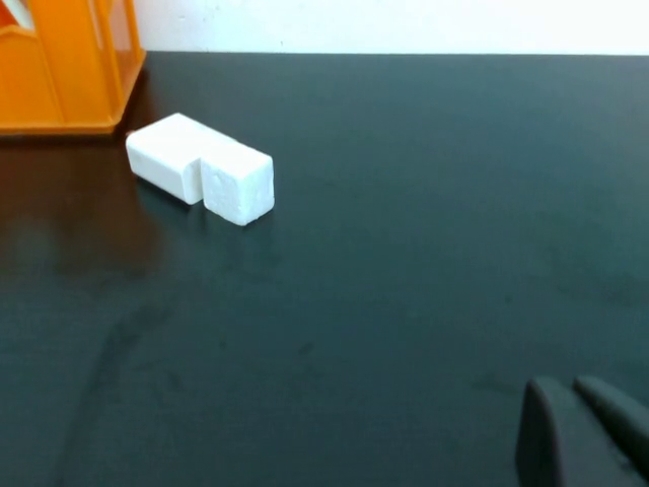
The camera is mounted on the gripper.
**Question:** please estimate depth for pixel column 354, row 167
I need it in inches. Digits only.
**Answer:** 16.2

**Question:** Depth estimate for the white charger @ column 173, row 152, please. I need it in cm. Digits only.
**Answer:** 36.6

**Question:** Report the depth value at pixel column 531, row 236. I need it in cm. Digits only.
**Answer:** 35.8

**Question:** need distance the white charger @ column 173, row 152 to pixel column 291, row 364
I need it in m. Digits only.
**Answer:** 0.158

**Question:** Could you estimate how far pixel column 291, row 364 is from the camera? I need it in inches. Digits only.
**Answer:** 11.1

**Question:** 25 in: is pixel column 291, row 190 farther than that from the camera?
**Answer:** No

